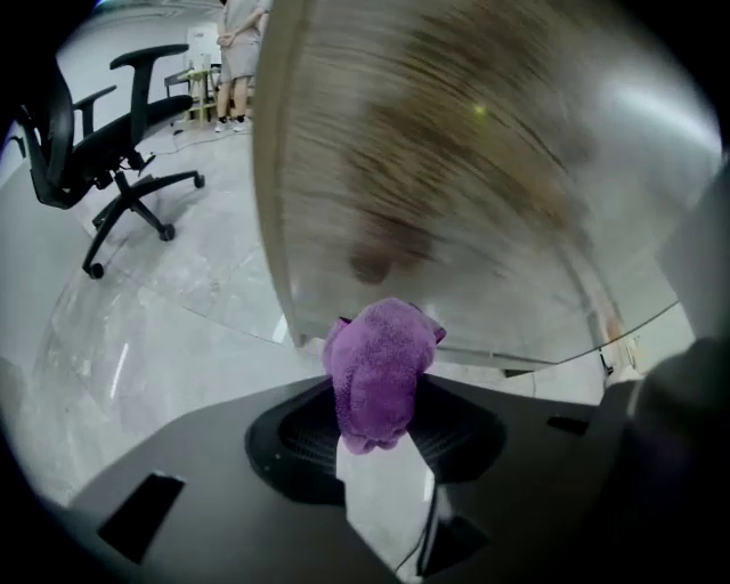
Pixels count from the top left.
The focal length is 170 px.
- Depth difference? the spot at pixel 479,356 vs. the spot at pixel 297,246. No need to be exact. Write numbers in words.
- Eighteen centimetres
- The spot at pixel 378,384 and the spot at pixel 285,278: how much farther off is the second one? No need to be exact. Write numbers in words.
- Nine centimetres
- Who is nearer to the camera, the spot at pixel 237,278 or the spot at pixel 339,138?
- The spot at pixel 339,138
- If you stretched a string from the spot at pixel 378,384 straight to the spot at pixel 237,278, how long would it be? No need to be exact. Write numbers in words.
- Fifty-two centimetres
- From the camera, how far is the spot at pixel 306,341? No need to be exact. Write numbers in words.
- Forty-one centimetres
